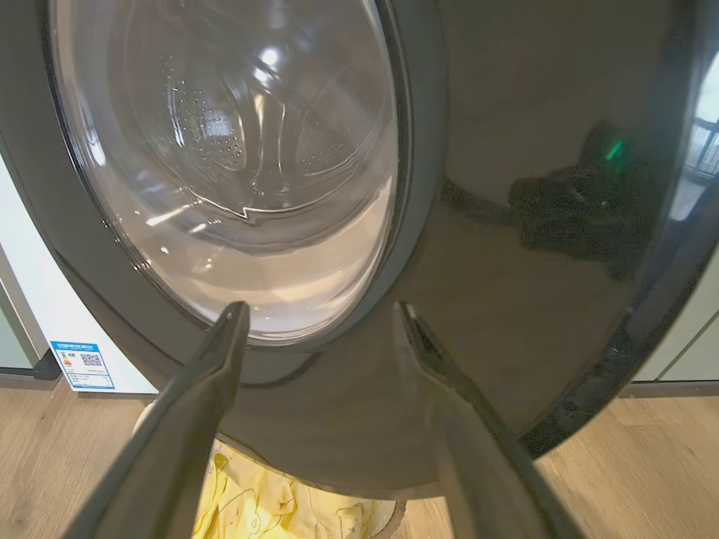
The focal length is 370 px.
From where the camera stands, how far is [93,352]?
1.645 ft

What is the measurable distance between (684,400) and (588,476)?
369 mm

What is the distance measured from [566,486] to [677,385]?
16.17 inches

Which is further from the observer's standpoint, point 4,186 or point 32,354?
point 32,354

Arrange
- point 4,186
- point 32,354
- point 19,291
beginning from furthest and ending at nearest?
point 32,354 → point 19,291 → point 4,186

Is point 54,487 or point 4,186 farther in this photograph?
point 54,487

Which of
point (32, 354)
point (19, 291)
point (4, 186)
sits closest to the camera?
point (4, 186)

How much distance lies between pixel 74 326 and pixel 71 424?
203 mm

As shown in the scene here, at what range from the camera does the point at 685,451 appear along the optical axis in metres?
0.704

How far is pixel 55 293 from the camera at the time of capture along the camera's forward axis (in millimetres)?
431

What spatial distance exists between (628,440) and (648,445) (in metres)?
0.039

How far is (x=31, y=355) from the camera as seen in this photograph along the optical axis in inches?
19.67

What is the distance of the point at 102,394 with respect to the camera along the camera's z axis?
59.0 cm

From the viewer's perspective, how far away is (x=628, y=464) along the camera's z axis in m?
0.663

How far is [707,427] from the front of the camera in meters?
0.762

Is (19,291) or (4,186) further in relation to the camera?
(19,291)

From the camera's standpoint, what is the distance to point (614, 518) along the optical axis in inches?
22.70

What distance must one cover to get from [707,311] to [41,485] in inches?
40.92

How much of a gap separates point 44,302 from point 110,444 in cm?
24.9

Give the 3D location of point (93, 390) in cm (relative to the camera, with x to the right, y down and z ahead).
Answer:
(-43.3, 19.9, 55.5)

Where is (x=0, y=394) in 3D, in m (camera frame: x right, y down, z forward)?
(-0.623, 0.219, 0.561)

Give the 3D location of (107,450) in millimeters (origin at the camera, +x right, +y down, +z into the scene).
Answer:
(-385, 279, 522)

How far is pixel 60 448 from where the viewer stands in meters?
0.510
